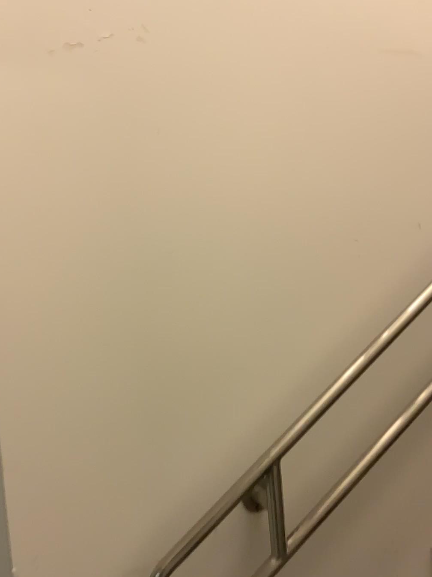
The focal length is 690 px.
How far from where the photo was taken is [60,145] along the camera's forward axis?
1281 millimetres

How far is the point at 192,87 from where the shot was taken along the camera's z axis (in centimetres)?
139

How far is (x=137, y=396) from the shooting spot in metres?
1.36

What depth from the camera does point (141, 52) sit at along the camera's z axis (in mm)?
1345

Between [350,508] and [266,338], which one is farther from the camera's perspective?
[350,508]

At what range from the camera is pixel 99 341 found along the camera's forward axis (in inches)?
51.9

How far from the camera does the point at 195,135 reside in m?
1.40

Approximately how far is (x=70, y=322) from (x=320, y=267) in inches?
22.5

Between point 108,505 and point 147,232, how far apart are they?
1.79 feet

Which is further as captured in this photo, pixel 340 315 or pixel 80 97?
pixel 340 315

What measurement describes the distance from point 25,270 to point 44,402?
0.25 meters

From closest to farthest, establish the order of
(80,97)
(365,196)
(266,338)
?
(80,97), (266,338), (365,196)

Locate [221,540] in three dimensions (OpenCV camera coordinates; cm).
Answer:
(1, 54, 145)

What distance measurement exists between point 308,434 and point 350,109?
2.37ft

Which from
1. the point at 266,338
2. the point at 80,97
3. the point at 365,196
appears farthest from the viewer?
the point at 365,196

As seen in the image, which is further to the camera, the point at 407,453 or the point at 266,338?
the point at 407,453

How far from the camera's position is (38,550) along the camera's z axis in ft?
4.18

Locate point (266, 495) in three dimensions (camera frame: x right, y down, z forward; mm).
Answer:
(105, 431, 1420)

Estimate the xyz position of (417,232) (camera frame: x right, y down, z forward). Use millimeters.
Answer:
(474, -132, 1647)

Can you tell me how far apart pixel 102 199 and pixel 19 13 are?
0.36m

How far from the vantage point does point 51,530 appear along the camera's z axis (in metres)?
1.28

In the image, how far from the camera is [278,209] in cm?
148

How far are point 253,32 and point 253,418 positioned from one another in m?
0.80
